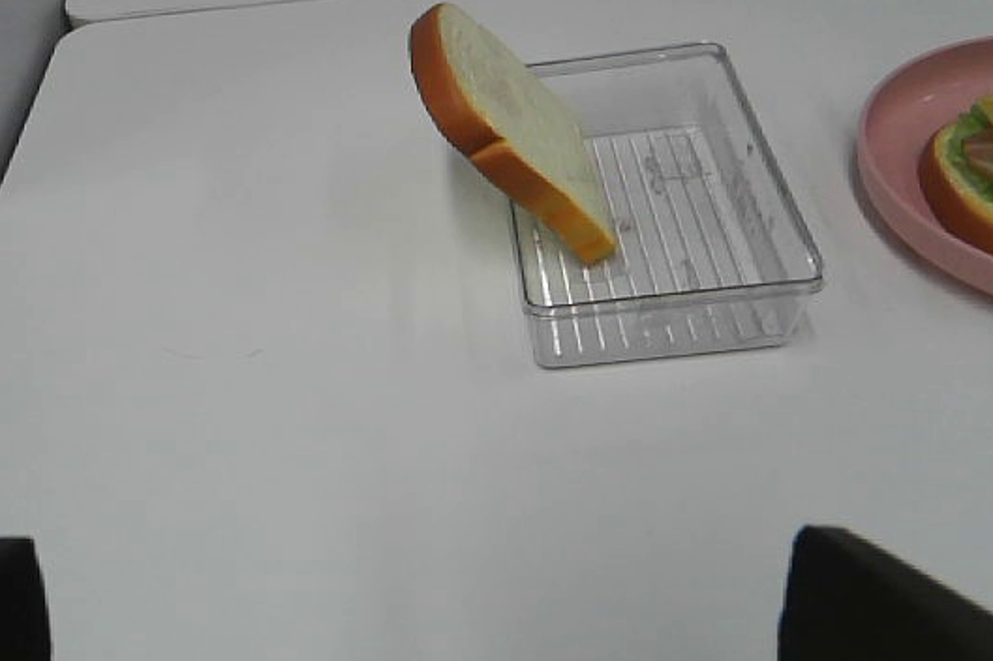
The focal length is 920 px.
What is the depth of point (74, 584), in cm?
39.9
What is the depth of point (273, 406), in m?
0.449
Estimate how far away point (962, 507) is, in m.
0.382
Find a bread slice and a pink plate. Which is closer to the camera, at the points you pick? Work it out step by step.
Bread slice: pixel (488, 104), depth ≈ 43.3 cm
Pink plate: pixel (931, 89), depth ≈ 53.0 cm
Comparison: 43.3 < 53.0
Closer to the camera: bread slice
